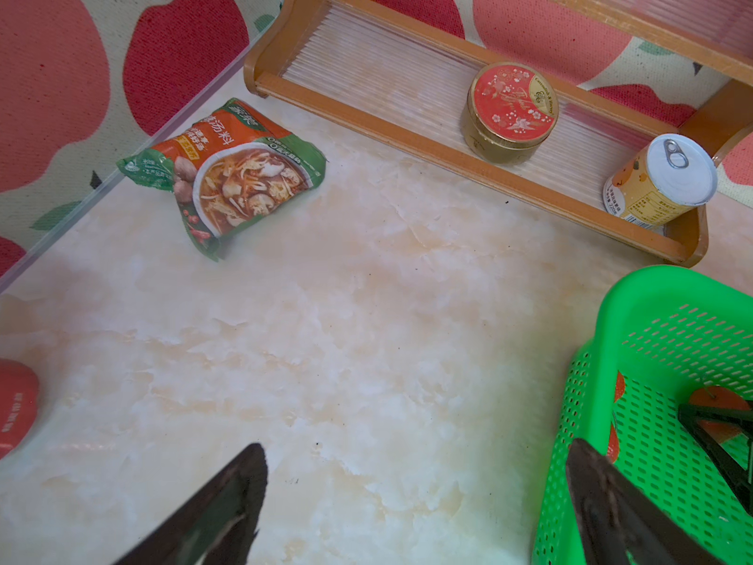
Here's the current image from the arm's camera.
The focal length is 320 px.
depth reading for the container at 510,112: 33 centimeters
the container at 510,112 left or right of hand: right
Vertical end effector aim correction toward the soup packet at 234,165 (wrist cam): up
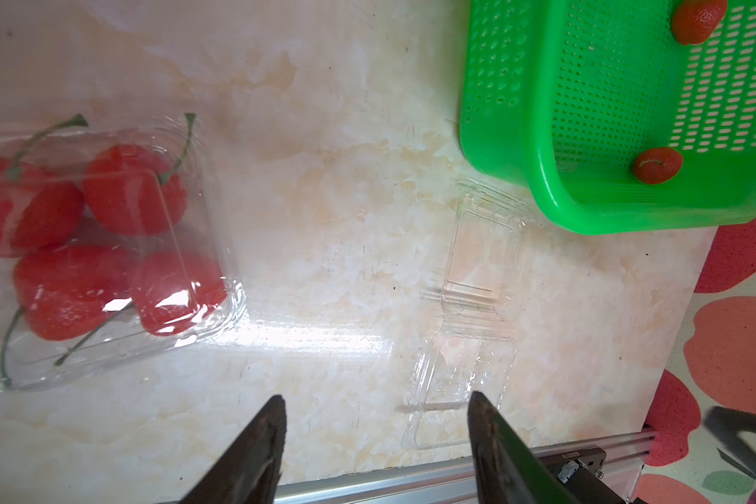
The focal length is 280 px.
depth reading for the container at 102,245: 13 centimeters
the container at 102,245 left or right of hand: left
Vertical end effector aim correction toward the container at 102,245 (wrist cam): up
